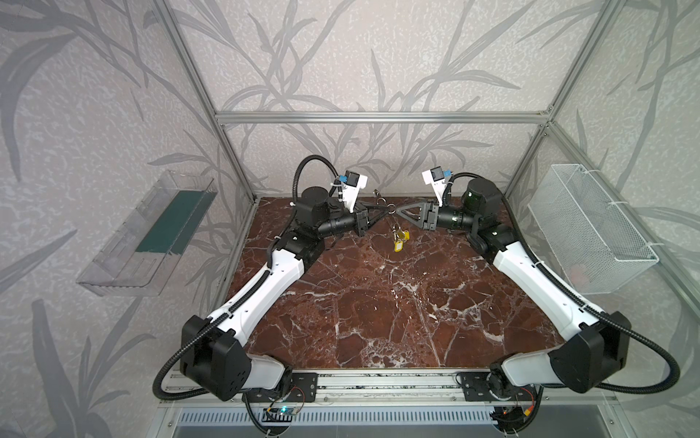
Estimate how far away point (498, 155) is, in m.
1.133
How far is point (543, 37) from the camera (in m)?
0.805
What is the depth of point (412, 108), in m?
0.976
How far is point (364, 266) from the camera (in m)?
1.007
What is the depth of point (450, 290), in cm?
94.5
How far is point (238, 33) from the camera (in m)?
0.787
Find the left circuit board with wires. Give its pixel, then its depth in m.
(292, 401), 0.723 m
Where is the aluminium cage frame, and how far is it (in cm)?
(688, 277), 56.5 cm
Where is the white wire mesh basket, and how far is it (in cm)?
(592, 254), 79.0 cm
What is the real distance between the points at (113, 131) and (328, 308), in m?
0.729
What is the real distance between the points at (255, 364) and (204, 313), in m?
0.532
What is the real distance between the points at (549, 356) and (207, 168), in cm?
110.9
